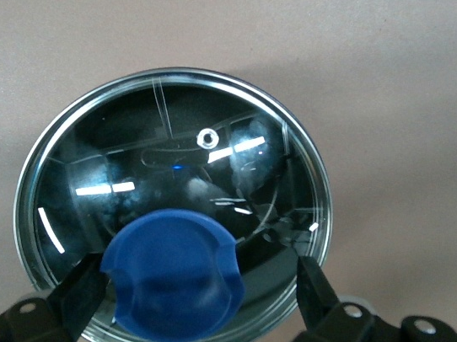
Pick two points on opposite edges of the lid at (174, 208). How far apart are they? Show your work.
Actual size ≈ 16.4 cm
Endpoints: (15, 208), (330, 208)
Size in the image = 330 − 15 = 315 px
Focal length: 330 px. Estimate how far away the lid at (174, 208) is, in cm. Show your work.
Depth = focal length × actual size ÷ size in the image = 330 × 16.4 ÷ 315 = 17.2 cm
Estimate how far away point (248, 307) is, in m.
0.18
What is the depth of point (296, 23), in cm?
24.4
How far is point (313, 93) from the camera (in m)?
0.26
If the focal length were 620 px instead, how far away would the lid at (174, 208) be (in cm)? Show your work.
Depth = focal length × actual size ÷ size in the image = 620 × 16.4 ÷ 315 = 32.3 cm
